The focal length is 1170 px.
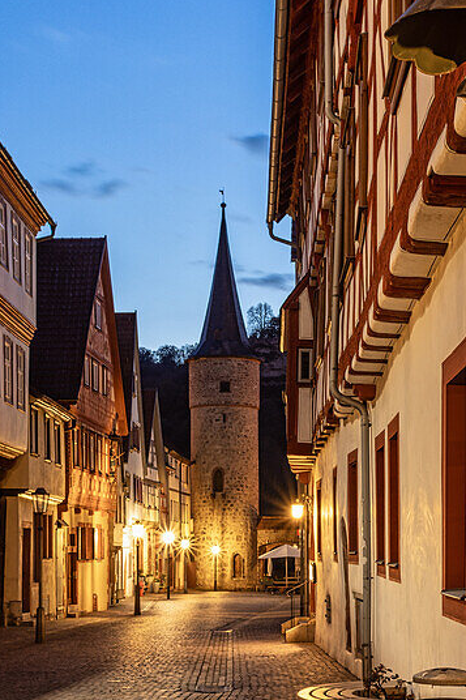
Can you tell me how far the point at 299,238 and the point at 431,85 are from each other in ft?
73.3

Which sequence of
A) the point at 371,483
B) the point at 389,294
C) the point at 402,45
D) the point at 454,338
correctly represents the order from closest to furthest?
the point at 402,45
the point at 454,338
the point at 389,294
the point at 371,483

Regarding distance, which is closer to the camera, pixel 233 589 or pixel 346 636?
pixel 346 636

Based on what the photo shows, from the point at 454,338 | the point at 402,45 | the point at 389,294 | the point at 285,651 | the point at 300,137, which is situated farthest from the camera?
the point at 300,137

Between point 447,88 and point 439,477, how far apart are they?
10.9 feet

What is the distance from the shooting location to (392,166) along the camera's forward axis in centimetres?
881

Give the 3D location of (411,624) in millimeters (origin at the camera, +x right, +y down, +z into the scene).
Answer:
(1493, 2298, 9612)

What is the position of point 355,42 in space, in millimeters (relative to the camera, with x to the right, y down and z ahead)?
(1312, -3266, 12509)

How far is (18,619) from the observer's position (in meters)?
28.4

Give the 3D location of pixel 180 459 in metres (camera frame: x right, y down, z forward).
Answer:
(-2.81, 5.93, 63.60)

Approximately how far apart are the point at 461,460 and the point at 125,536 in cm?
4004

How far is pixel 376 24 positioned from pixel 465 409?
373cm

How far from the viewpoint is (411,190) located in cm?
703

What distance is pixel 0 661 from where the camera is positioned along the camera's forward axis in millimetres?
18688

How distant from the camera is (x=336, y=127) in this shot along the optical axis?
14.7 meters

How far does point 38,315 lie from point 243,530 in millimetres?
28781

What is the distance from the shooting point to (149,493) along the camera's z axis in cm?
5377

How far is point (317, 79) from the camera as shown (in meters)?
20.1

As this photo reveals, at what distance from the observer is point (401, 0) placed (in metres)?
8.03

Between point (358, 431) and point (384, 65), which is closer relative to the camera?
point (384, 65)

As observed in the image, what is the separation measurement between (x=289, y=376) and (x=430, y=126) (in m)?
17.6

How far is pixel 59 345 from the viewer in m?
35.4
